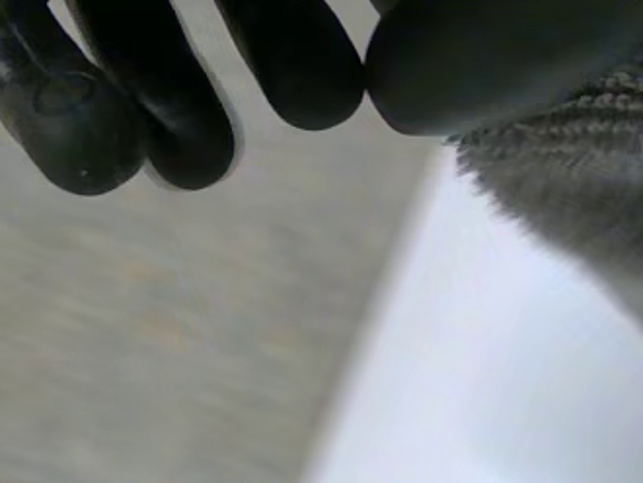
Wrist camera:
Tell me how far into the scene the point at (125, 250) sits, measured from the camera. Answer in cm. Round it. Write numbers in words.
Fifty-five centimetres.
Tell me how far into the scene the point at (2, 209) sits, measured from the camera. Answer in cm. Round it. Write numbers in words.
Fifty-two centimetres.
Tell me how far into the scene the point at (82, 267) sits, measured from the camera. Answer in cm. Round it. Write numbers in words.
Fifty-four centimetres.
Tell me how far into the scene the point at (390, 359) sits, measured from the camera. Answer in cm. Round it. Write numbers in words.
Fifty-nine centimetres.
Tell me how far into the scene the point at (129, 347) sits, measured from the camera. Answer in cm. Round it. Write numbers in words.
Fifty-six centimetres.
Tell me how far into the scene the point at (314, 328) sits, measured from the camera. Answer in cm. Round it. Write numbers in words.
Sixty centimetres.
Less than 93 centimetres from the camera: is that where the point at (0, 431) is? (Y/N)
Y.
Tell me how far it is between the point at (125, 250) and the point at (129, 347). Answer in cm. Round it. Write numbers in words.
Seven centimetres.
